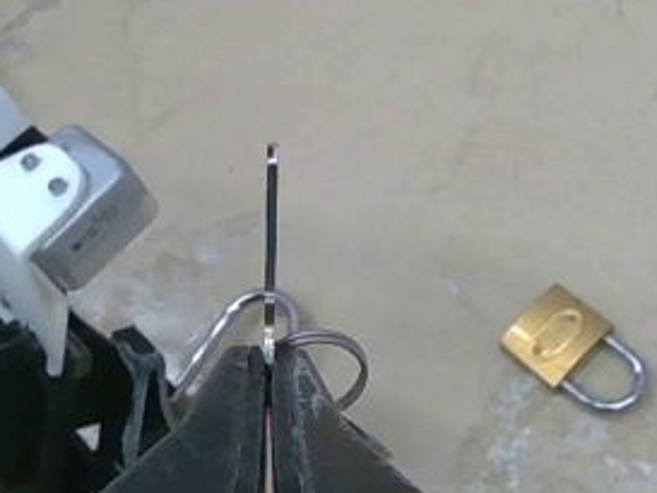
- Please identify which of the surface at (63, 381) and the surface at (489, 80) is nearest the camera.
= surface at (63, 381)
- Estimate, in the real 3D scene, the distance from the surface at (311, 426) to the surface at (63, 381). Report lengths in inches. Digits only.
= 8.8
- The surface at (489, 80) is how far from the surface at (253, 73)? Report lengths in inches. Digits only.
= 5.2
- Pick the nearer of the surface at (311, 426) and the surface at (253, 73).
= surface at (311, 426)
